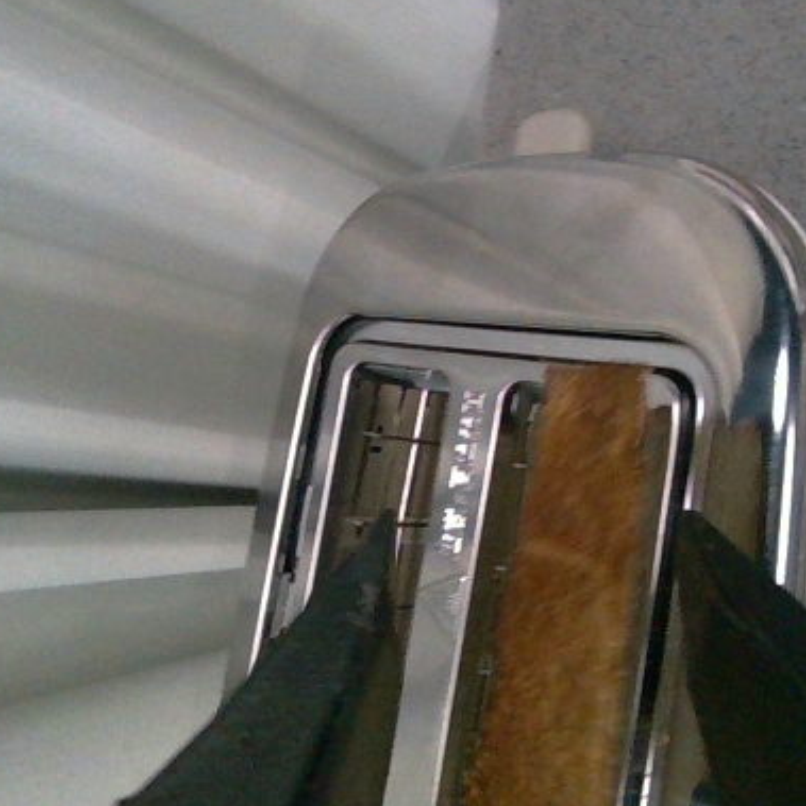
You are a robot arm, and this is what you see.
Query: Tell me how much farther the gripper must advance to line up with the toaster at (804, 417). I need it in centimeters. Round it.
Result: 6 centimeters
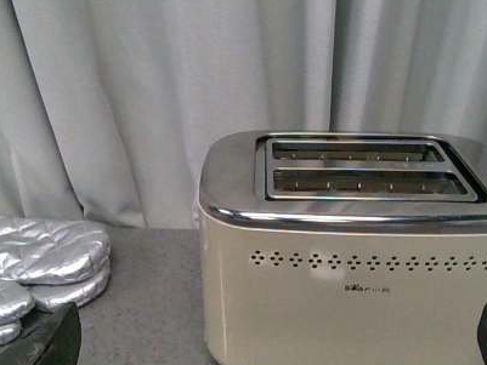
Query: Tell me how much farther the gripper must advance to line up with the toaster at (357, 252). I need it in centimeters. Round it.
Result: 20 centimeters
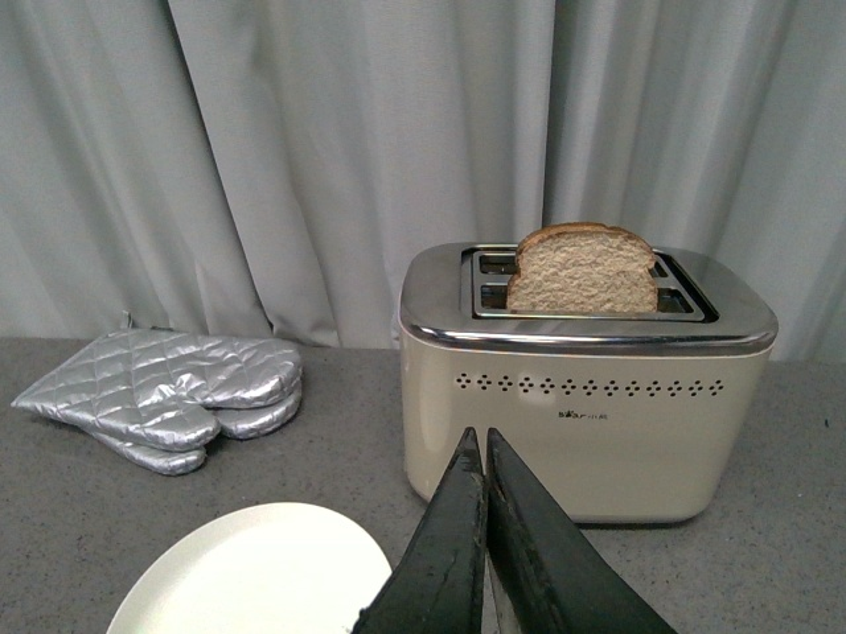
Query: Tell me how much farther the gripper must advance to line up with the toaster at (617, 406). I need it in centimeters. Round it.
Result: 19 centimeters
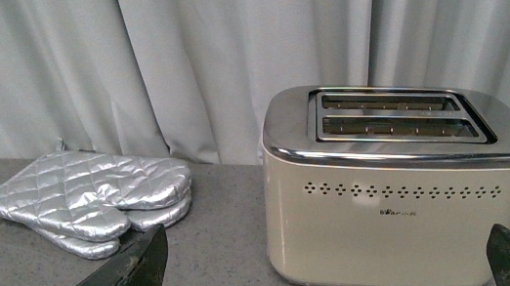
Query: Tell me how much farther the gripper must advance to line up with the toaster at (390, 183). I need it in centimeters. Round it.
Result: 20 centimeters
